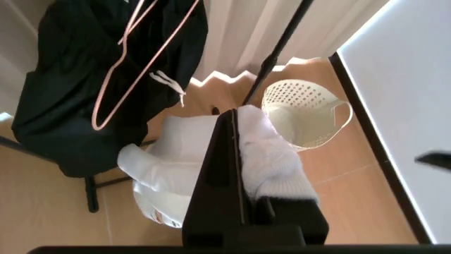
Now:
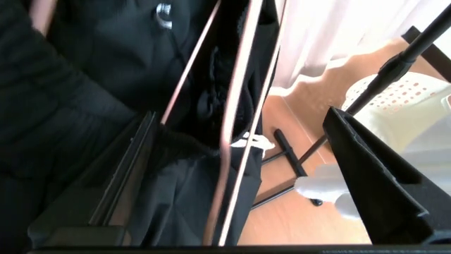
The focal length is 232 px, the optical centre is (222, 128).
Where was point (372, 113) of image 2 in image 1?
[291, 112]
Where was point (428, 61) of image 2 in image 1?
[341, 81]
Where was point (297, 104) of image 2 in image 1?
[237, 91]
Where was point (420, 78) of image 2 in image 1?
[324, 90]
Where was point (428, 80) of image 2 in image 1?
[325, 92]
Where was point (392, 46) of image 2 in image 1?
[320, 63]
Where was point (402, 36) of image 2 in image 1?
[329, 57]
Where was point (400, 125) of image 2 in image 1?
[307, 124]
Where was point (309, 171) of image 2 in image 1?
hidden
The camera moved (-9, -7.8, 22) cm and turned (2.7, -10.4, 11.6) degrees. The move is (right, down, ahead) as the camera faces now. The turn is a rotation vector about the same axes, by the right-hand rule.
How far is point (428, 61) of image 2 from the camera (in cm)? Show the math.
Match in image 1: (341, 81)
Lens distortion: small
With the camera's turn undone = (341, 81) rotated by (-2.7, 10.4, -11.6) degrees = (385, 58)
Shift in x = 385 - 428 = -43 px
Pixels from centre = 385 - 222 = 163 px
Depth = (focal length × move right - pixels from centre × move ahead) / shift = (232 × (-9) - 163 × 22) / (-43) = (-2088 - 3586) / (-43) = -5674 / (-43) = 132.0 cm
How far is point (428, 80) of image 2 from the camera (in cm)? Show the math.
Match in image 1: (325, 92)
Lens distortion: too large to triangulate
Estimated depth ≈ 95.4 cm
